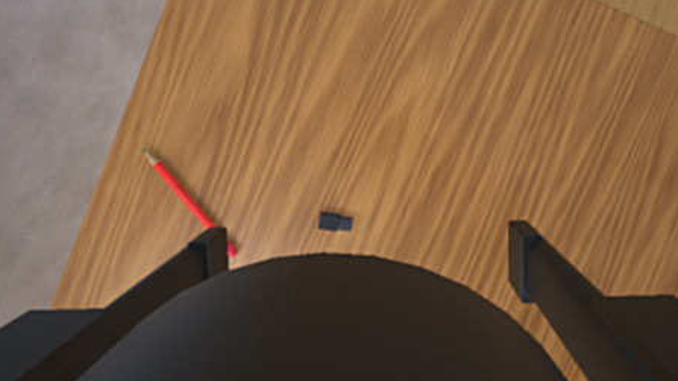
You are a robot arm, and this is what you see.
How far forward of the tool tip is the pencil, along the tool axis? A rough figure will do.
about 207 mm
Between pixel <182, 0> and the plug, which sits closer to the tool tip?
the plug
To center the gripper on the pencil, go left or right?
left
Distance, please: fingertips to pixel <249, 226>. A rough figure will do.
about 252 mm
